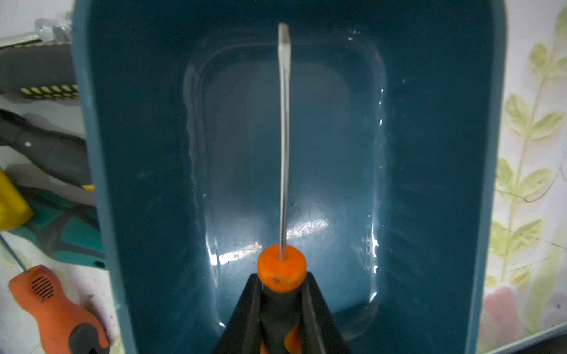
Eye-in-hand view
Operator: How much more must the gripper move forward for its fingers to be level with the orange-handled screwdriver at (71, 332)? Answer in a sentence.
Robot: Counting only the direction the gripper points, the orange-handled screwdriver at (71, 332) is ahead of the jaw tips by 0.013 metres.
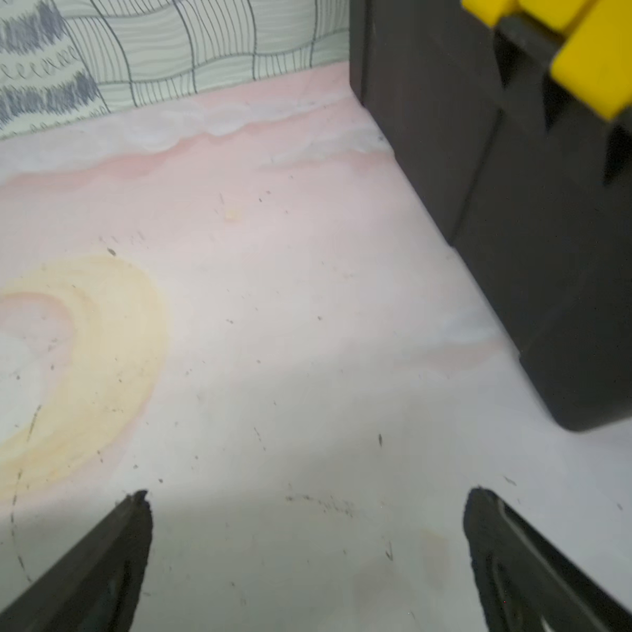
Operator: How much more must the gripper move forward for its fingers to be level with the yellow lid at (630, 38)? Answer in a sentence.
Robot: Counting only the direction the gripper points, the yellow lid at (630, 38) is ahead of the jaw tips by 0.038 metres.
